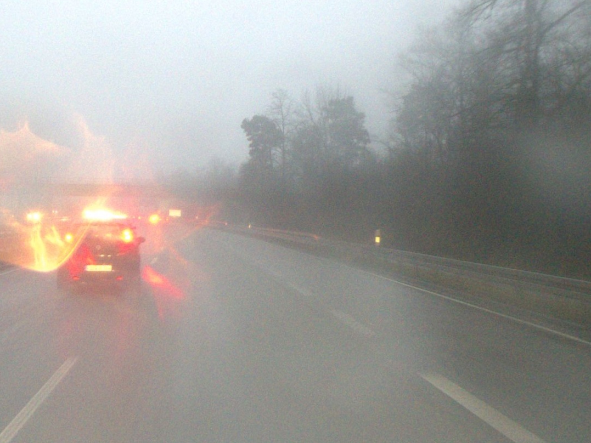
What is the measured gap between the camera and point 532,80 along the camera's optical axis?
134ft

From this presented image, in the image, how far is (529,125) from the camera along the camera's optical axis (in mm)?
36690

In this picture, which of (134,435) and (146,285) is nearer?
(134,435)

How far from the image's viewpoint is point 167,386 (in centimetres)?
783

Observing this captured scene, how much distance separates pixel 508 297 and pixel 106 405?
528 inches

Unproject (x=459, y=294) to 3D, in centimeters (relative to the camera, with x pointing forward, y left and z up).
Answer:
(2077, -373, -159)

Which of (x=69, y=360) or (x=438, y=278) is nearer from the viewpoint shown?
(x=69, y=360)

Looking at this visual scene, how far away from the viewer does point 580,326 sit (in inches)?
578

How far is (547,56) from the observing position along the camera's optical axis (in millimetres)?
39323

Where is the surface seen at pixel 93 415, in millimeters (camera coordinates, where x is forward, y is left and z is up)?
(6693, 1552, -1422)

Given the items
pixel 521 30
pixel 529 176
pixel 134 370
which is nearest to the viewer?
pixel 134 370

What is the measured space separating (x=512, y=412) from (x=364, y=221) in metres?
23.8

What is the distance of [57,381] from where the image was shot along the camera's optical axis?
26.2ft

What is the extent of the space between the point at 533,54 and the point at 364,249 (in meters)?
14.9

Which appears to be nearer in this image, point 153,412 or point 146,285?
point 153,412

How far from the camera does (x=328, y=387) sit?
8166 millimetres

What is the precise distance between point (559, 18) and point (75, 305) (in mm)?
29542

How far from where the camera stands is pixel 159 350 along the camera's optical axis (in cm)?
982

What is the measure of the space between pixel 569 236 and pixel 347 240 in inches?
286

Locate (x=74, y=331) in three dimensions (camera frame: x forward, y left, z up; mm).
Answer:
(15885, 4017, -1913)

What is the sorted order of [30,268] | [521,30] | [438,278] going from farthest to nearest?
[521,30] > [438,278] > [30,268]

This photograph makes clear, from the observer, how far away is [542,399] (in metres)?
8.24

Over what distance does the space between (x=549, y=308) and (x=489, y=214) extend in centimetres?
2250
